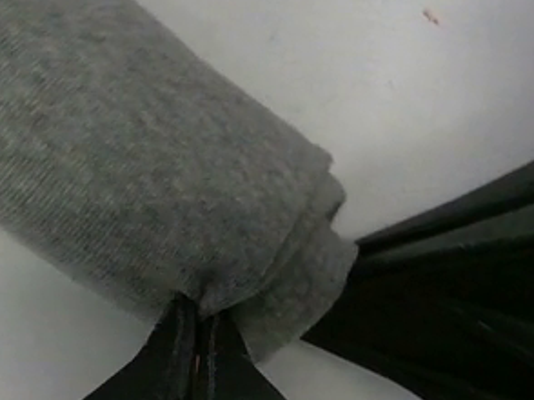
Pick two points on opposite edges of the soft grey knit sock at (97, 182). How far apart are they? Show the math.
Physical span ≈ 5.3 cm
Opposite edges: (42, 253), (196, 58)
Span in pixels = sqrt((196 - 42)^2 + (253 - 58)^2) = 248 px
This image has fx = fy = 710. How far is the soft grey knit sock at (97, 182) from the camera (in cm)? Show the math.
Distance = focal length * physical span / span in pixels = 710 * 5.3 / 248 = 15.2 cm
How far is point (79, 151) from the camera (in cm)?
13.9
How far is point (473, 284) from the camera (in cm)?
14.1
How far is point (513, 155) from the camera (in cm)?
21.9
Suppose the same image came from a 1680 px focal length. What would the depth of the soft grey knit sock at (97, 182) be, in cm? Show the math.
Distance = focal length * physical span / span in pixels = 1680 * 5.3 / 248 = 35.9 cm
